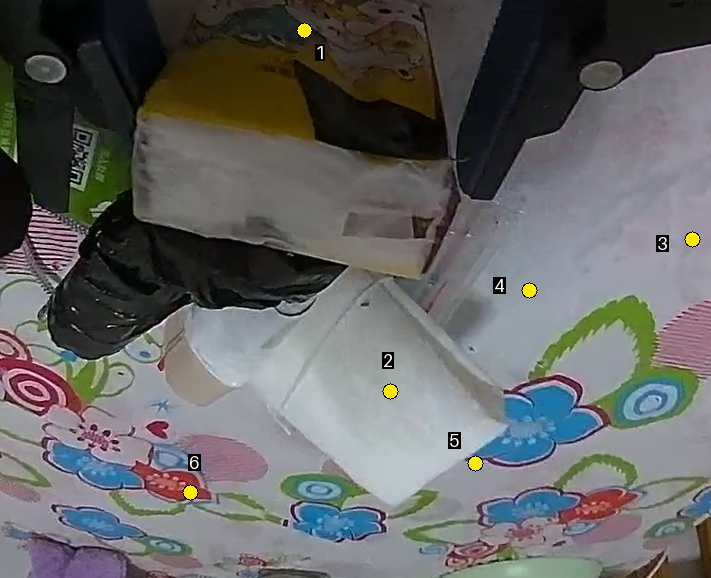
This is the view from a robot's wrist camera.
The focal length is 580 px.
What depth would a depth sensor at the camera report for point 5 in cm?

The camera is 31.9 cm from point 5.

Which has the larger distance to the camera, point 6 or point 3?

Point 6 is more distant.

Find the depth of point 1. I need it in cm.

I'd say 10.4 cm.

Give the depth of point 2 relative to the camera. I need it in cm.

Looks like 17.0 cm.

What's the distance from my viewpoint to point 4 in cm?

That's 21.0 cm.

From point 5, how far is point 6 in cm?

Estimated: 19.3 cm.

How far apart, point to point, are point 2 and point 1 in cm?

I get 10.6 cm.

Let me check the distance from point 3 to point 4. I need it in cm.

I get 6.5 cm.

